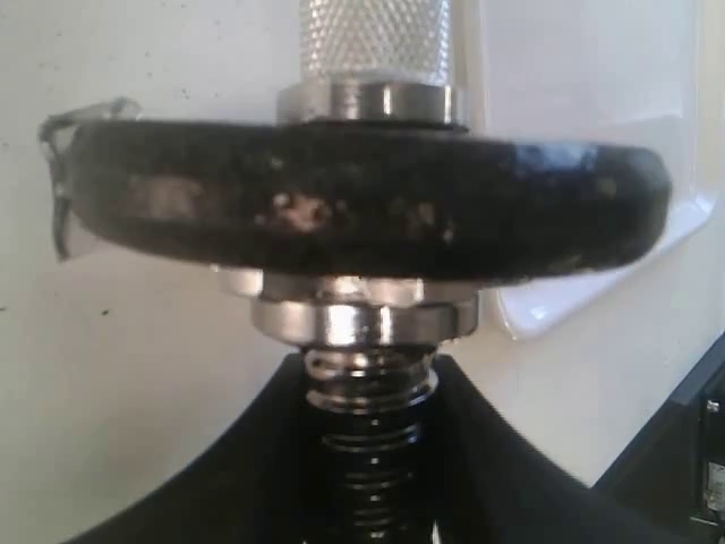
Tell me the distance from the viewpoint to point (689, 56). 0.352 metres
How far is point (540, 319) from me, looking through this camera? 0.226 metres
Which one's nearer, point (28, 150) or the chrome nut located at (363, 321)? the chrome nut located at (363, 321)
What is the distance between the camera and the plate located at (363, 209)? 0.054 metres
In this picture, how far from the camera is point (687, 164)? 0.357 metres
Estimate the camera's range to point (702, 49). 0.367 metres
